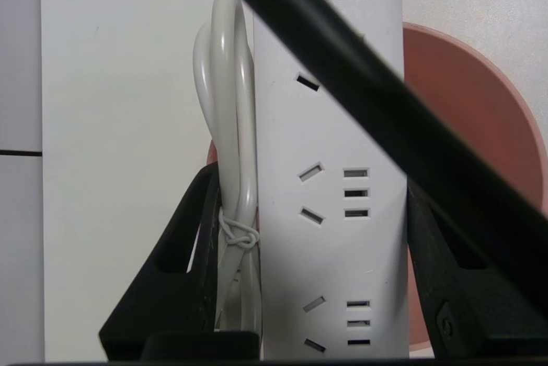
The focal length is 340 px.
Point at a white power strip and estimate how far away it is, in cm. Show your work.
Pixel: (331, 181)
Endpoints: (258, 190), (405, 186)
Size in pixels = sqrt((405 - 258)^2 + (190 - 186)^2) = 147 px
Real size: about 4.5 cm
Depth = focal length * real size / size in pixels = 340 * 4.5 / 147 = 10.4 cm
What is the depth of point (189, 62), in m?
0.259
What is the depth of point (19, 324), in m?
0.269
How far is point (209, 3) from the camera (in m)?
0.254
